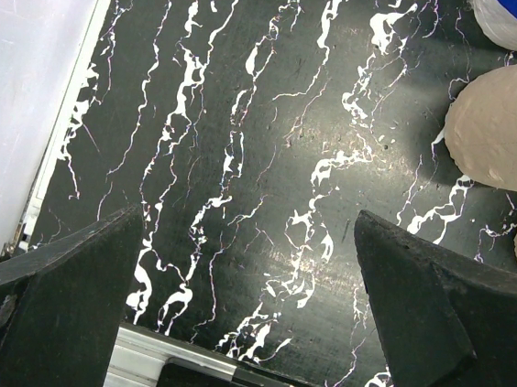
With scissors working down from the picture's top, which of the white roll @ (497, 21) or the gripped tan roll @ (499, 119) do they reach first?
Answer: The white roll
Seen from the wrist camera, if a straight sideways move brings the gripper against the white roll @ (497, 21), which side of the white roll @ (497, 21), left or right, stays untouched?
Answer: Right
